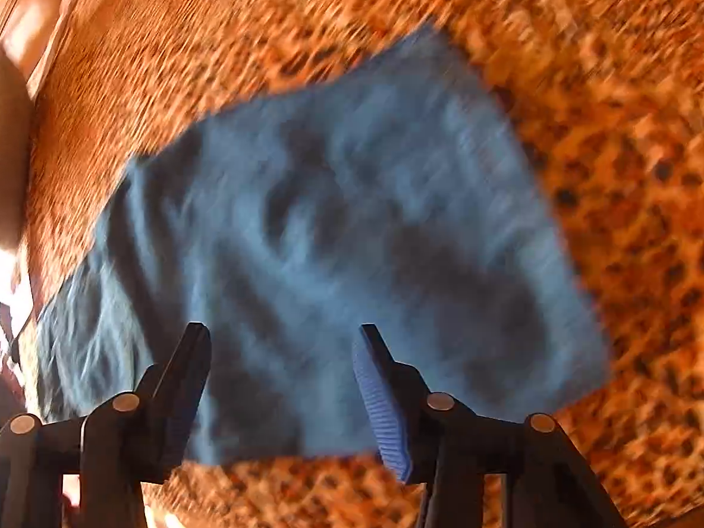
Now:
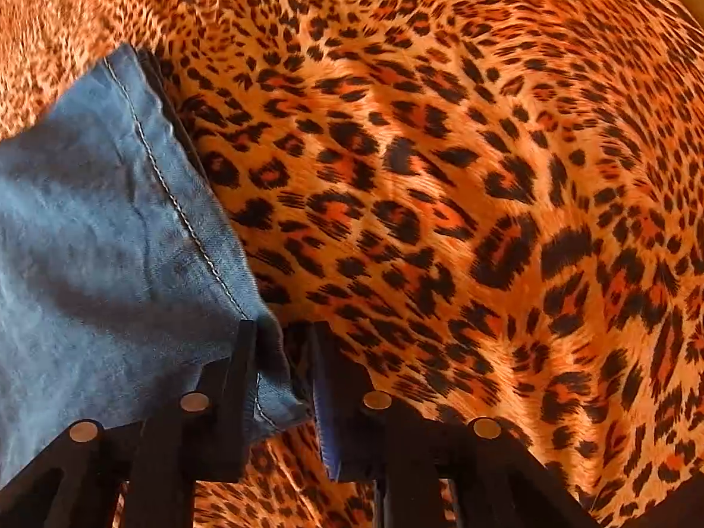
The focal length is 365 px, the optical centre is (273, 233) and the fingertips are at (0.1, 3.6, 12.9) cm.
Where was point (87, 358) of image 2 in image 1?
[399, 335]
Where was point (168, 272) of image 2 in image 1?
[494, 256]
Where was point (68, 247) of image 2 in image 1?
[365, 219]
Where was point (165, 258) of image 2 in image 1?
[491, 243]
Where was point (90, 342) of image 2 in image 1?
[404, 320]
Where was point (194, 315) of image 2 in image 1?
[517, 296]
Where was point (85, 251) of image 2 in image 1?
[390, 225]
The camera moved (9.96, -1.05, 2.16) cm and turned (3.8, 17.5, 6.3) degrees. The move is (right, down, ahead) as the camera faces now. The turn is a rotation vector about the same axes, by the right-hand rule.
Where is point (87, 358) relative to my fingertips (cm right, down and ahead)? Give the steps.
In image 1: (399, 335)
Lens distortion: too large to triangulate
Depth: about 15.2 cm
Right of the camera: about -9.0 cm
Down from the camera: about 6.0 cm
Offset = (right, down, depth) - fingertips = (-9.0, 6.0, 15.2) - (0.1, 3.6, 12.9) = (-9.1, 2.4, 2.3) cm
Is that point where the fingertips would close? no
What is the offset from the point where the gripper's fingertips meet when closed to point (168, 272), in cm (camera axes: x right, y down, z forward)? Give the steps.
In image 1: (494, 256)
Lens distortion: too large to triangulate
Depth: about 14.6 cm
Right of the camera: about -4.4 cm
Down from the camera: about 1.6 cm
Offset = (right, down, depth) - fingertips = (-4.4, 1.6, 14.6) - (0.1, 3.6, 12.9) = (-4.5, -2.0, 1.7) cm
Is that point where the fingertips would close? no
